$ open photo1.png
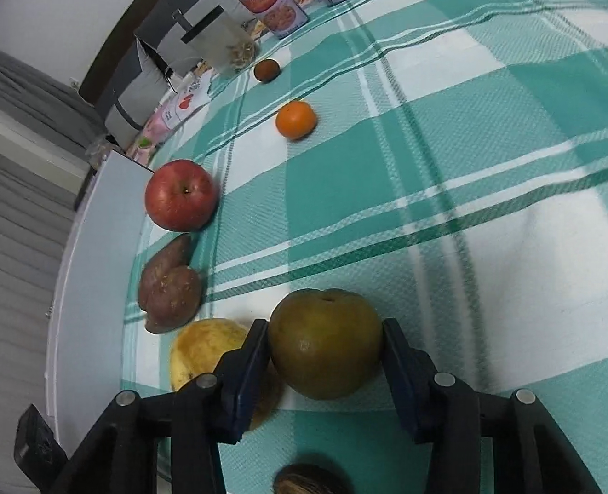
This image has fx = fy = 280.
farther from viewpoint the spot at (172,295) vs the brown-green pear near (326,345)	The spot at (172,295).
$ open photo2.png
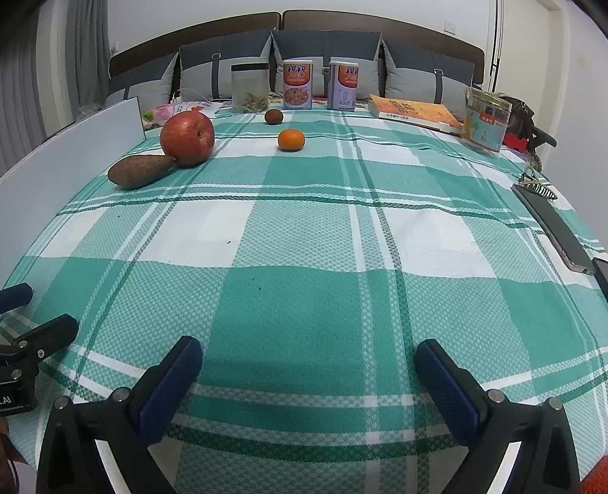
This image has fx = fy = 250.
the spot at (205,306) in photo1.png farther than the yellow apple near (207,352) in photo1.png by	0.091 meters.
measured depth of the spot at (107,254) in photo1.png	0.331 meters.
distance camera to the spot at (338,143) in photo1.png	0.186 meters.
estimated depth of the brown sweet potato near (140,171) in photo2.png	0.222 meters.
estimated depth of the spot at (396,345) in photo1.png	0.090 meters.
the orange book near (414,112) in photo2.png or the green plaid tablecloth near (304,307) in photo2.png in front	The green plaid tablecloth.
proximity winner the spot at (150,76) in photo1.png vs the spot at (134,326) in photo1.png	The spot at (134,326) in photo1.png.
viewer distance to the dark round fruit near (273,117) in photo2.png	0.382 meters.
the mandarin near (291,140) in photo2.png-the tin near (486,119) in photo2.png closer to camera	The mandarin.
